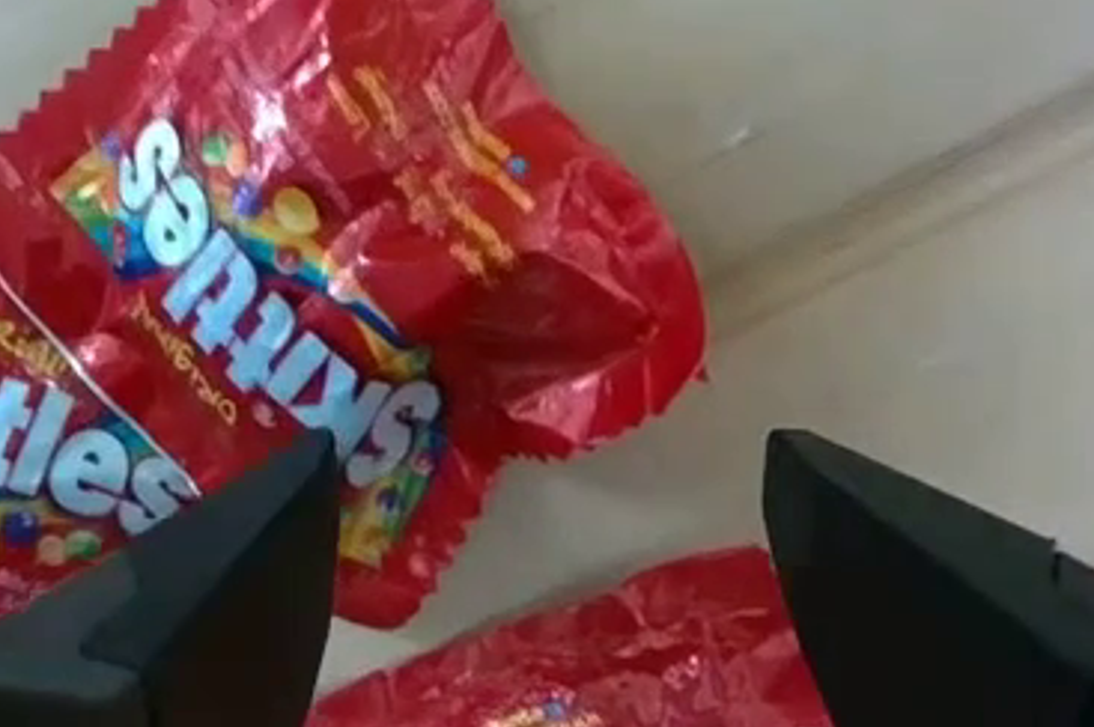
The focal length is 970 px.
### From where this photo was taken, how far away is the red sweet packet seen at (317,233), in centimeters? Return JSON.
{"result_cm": 11}

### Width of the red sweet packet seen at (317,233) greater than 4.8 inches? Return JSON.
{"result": false}

